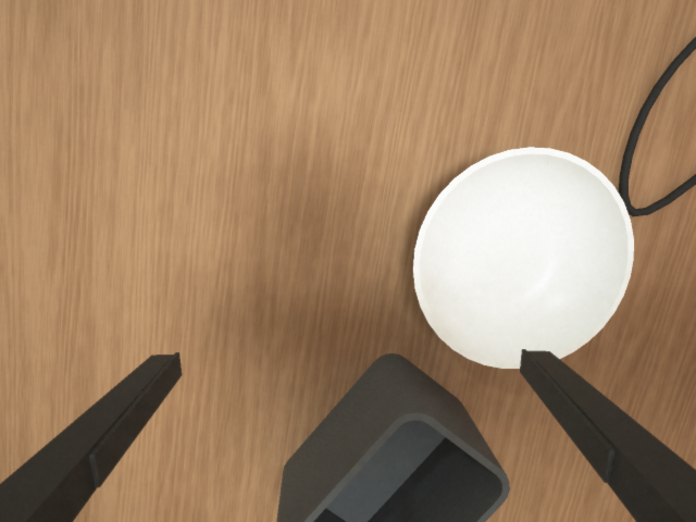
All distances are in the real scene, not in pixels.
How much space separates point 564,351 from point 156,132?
0.828 feet

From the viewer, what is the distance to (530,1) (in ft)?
0.774

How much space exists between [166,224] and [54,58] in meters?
0.100

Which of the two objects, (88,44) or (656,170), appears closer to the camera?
(88,44)

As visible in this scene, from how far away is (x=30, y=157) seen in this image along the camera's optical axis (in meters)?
0.235

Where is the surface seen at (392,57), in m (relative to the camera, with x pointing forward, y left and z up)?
(0.237, -0.024, 0.110)

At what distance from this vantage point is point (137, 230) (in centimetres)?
24.7

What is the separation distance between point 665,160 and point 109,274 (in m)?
0.330

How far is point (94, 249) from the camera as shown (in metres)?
0.247

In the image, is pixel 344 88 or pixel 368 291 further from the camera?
pixel 368 291

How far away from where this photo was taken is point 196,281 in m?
0.254

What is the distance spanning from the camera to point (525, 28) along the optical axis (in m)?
0.239

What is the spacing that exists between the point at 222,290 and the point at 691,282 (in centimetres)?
28.9

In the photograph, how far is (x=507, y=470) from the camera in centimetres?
29.2

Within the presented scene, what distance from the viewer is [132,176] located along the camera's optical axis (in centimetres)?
24.1

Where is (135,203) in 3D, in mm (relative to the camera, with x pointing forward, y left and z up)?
(244, 118, 32)

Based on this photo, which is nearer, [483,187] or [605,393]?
[483,187]
